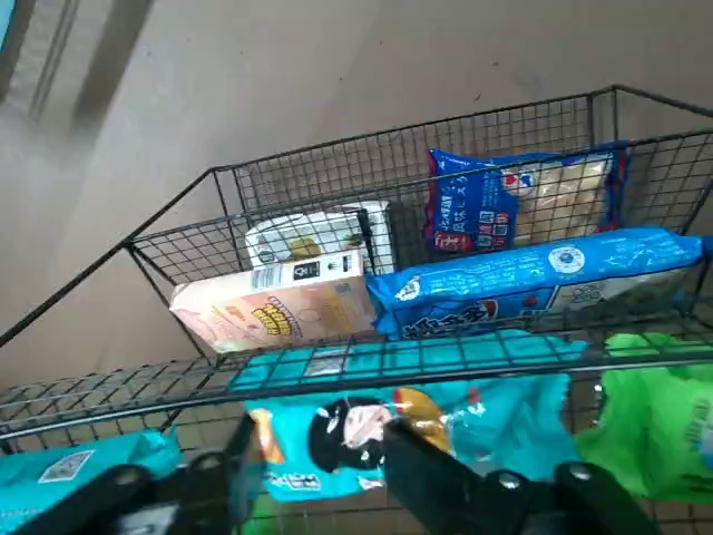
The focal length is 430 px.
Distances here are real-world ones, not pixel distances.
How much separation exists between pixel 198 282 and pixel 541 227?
0.33 meters

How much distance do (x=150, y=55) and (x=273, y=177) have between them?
0.651 ft

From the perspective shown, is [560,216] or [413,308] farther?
[560,216]

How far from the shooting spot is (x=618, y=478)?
0.455 ft

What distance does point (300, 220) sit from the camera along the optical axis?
0.47 m

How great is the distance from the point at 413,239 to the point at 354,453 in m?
0.39

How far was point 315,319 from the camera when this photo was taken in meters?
0.35

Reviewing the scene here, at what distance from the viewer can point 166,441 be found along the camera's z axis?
176 mm

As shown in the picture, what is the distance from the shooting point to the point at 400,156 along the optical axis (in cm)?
48.2

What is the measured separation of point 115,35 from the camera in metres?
0.49

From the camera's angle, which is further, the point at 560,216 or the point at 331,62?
the point at 331,62

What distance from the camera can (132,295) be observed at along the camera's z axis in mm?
583

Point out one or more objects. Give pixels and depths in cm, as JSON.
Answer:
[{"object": "green bag", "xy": [652, 428], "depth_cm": 12.5}, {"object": "teal chip bag", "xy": [335, 438], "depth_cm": 13.4}, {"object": "pale box", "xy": [280, 313], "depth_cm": 34.6}]

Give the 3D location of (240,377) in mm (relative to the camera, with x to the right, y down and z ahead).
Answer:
(-40, 37, 148)

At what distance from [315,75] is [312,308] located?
10.99 inches

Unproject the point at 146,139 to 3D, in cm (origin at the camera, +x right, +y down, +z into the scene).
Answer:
(-25.8, -15.8, 52.2)

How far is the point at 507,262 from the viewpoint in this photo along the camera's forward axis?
0.989ft

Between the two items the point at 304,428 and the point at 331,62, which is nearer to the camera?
the point at 304,428
